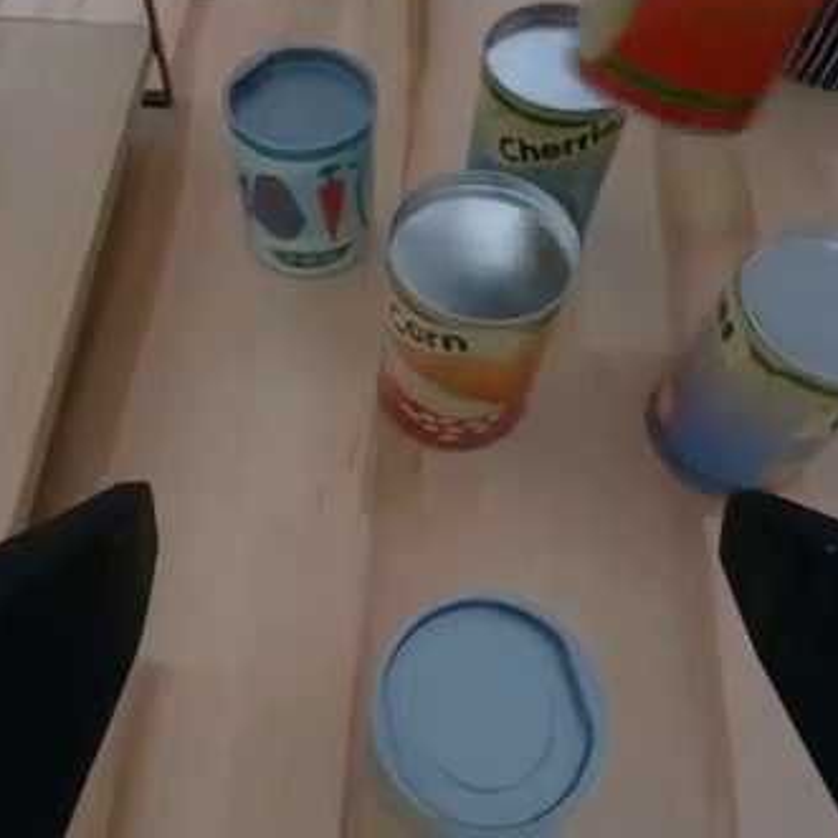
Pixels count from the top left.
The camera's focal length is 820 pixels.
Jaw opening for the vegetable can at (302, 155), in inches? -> Approximately 2 in.
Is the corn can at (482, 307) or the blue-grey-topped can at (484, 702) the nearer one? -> The blue-grey-topped can.
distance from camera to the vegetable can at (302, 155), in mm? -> Approximately 332 mm.
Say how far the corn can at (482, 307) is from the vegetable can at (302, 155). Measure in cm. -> Approximately 11 cm.
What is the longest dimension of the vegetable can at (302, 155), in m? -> Approximately 0.10 m.
